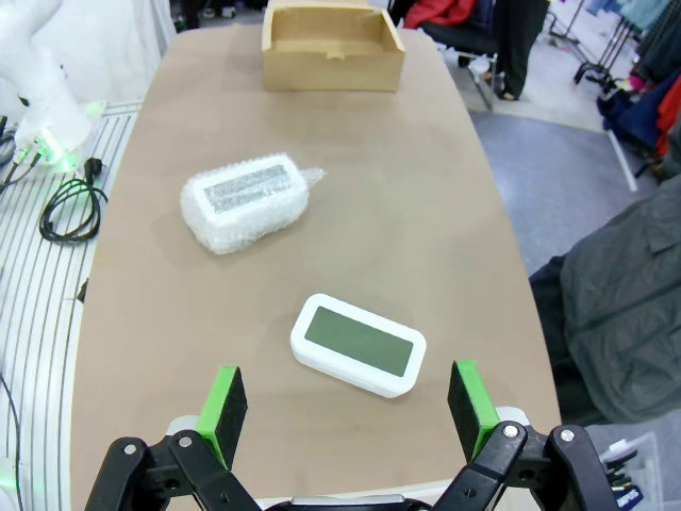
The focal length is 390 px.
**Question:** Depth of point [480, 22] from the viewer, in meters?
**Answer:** 1.890 metres.

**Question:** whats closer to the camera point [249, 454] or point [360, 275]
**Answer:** Point [249, 454].

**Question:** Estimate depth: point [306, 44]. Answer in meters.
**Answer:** 0.719 metres.

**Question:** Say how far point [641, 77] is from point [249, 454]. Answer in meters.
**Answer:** 3.441 metres.

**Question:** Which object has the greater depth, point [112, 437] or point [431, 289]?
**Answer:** Point [431, 289].

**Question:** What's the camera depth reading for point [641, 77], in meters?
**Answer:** 2.118 metres.

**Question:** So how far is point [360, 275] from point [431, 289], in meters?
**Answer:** 0.092 metres.

